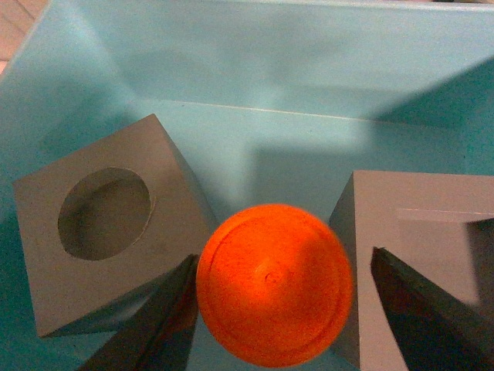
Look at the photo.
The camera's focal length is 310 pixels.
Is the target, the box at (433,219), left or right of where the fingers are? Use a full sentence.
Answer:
With respect to the fingers, the box at (433,219) is located on the right.
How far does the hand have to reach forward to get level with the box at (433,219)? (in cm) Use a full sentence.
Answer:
The remaining forward travel before the fingers are even with the box at (433,219) is 4.3 centimeters.
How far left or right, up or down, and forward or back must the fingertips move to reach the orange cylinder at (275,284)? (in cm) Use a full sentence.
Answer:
The displacement from the fingertips to the orange cylinder at (275,284) in the end-effector frame is 0.0 centimeters right, 0.0 centimeters down and 1.1 centimeters back.
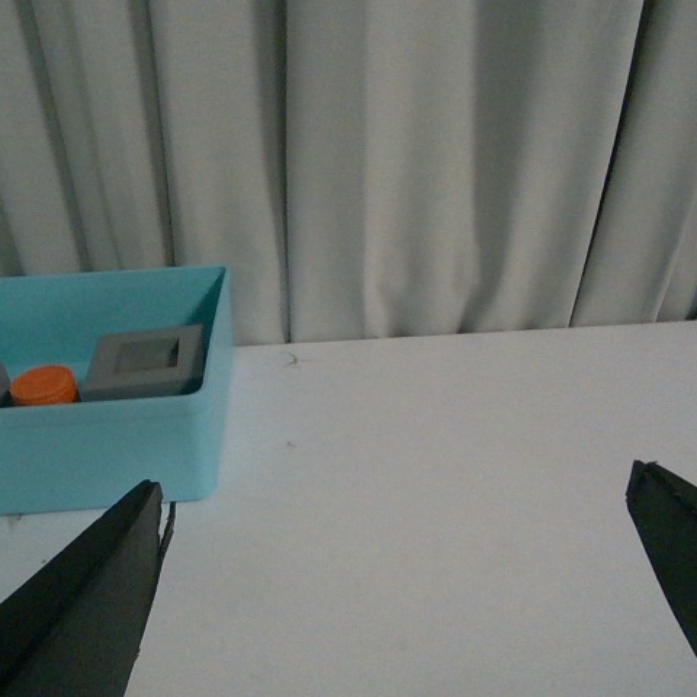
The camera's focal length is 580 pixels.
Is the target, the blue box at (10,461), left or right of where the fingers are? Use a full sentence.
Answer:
With respect to the fingers, the blue box at (10,461) is located on the left.
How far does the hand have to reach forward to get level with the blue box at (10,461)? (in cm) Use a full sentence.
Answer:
The remaining forward travel before the fingers are even with the blue box at (10,461) is 23.3 centimeters.
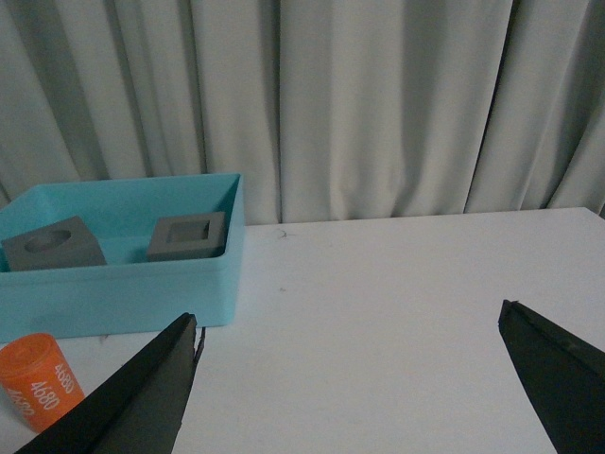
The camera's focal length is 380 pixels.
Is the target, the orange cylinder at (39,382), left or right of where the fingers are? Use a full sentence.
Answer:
With respect to the fingers, the orange cylinder at (39,382) is located on the left.
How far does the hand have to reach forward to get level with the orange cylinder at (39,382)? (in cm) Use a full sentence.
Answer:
The remaining forward travel before the fingers are even with the orange cylinder at (39,382) is 12.7 centimeters.
